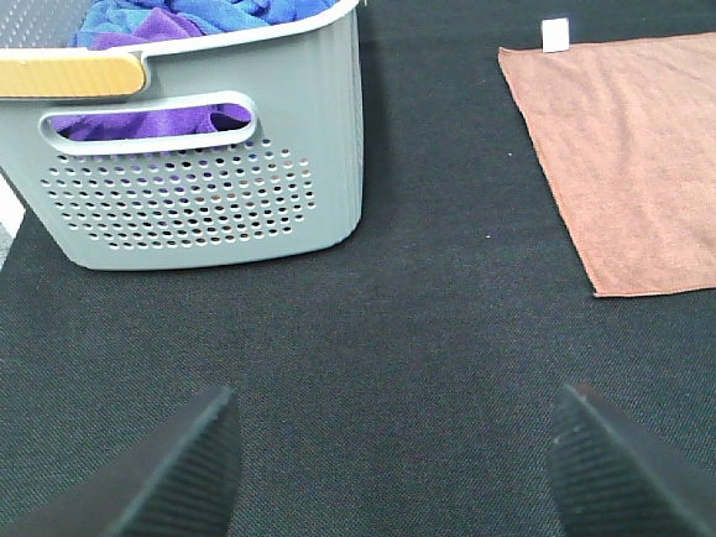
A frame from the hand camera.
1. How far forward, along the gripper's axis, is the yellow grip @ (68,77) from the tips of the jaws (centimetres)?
about 24 cm
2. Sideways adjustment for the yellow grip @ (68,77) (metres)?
left 0.17 m
